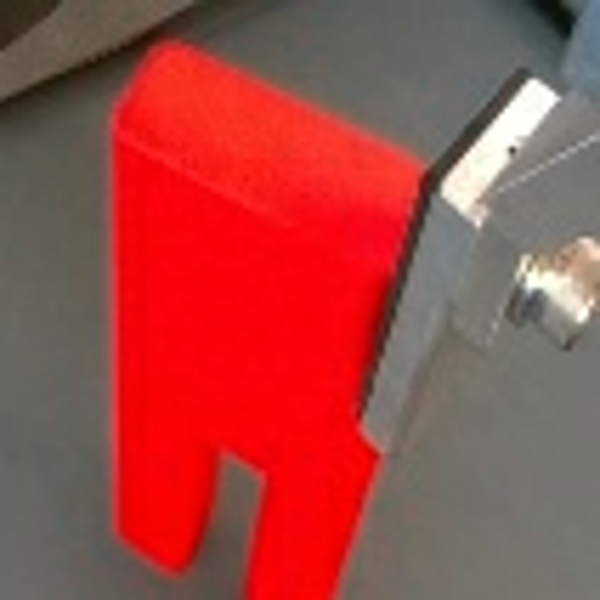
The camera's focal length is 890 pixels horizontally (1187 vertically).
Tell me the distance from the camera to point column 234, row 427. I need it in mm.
166
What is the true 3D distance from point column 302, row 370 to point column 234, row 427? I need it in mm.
23
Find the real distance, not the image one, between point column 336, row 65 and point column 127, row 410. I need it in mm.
158
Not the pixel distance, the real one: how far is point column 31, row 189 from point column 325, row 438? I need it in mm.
144
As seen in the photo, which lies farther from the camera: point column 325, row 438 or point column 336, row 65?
point column 336, row 65
